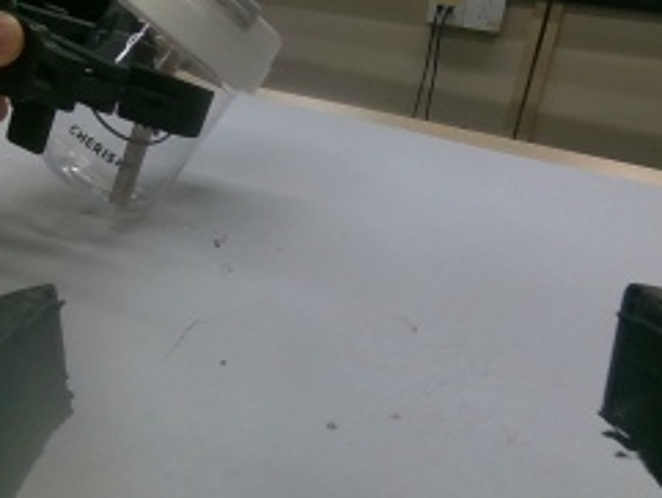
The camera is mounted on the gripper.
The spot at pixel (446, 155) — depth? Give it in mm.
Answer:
419mm
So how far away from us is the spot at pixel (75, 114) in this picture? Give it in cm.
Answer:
25.2cm
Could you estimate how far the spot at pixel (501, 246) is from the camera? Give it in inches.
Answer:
12.2in
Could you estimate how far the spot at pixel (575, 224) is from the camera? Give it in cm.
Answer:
34.1cm
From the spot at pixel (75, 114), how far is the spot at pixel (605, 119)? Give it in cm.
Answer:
143.4cm
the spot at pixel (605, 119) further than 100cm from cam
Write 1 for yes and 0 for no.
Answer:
1
